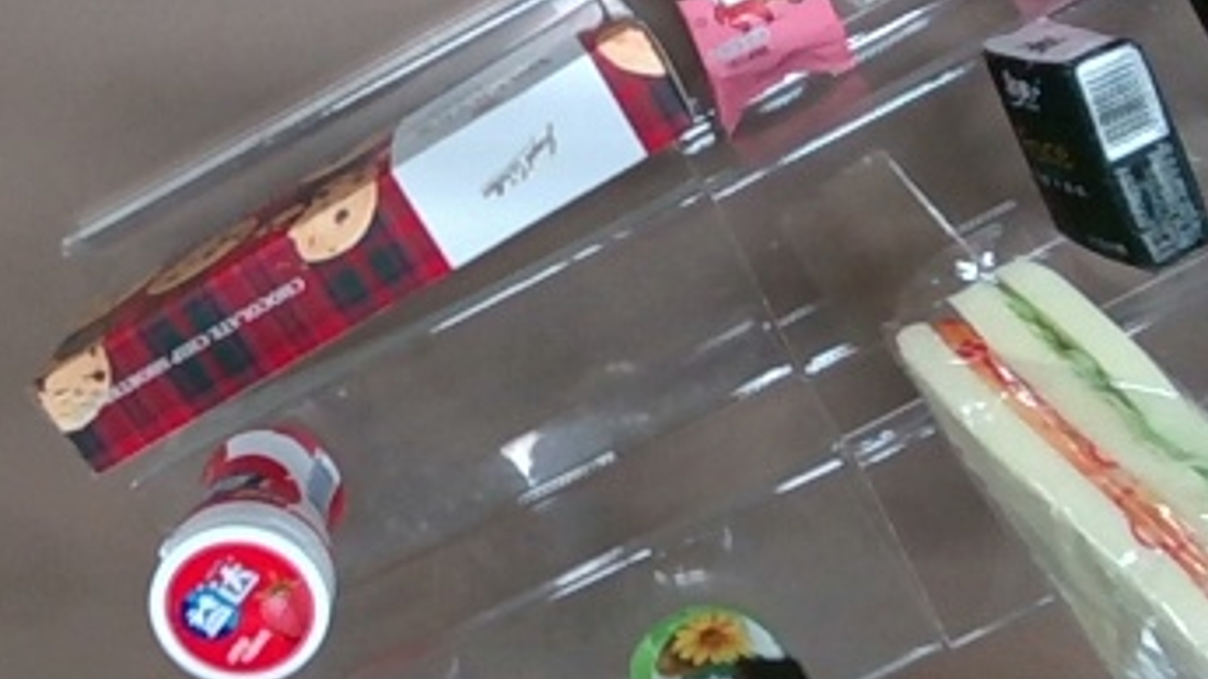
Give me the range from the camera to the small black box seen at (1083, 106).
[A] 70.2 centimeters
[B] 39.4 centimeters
[B] 39.4 centimeters
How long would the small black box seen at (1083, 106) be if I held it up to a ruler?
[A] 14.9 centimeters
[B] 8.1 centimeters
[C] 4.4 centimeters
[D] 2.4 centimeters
[B] 8.1 centimeters
